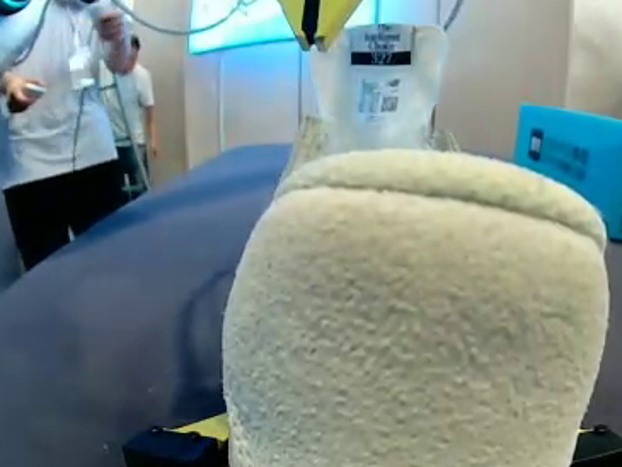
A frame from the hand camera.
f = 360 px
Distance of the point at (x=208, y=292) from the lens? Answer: 25.1 centimeters from the camera.
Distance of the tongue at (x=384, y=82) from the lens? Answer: 17.5 centimeters from the camera.
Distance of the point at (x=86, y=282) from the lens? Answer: 28.0 centimeters from the camera.
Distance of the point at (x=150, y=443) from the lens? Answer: 6.9 centimeters from the camera.
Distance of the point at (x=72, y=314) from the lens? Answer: 23.1 centimeters from the camera.
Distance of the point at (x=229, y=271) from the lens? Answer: 27.8 centimeters from the camera.
